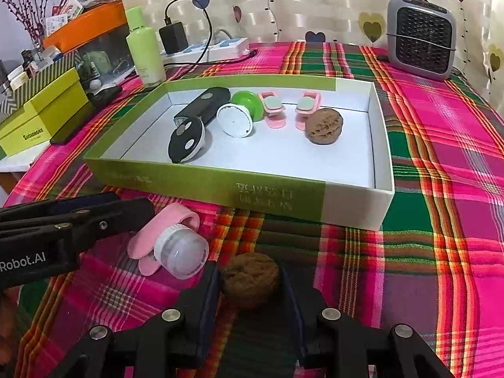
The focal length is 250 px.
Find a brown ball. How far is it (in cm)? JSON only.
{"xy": [250, 276], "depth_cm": 10.9}
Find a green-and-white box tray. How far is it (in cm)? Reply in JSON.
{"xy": [135, 161], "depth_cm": 15.8}
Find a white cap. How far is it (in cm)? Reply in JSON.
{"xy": [182, 251], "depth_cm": 12.0}
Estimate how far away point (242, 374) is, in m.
0.097
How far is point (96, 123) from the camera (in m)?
0.315
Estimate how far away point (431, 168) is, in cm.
15.5
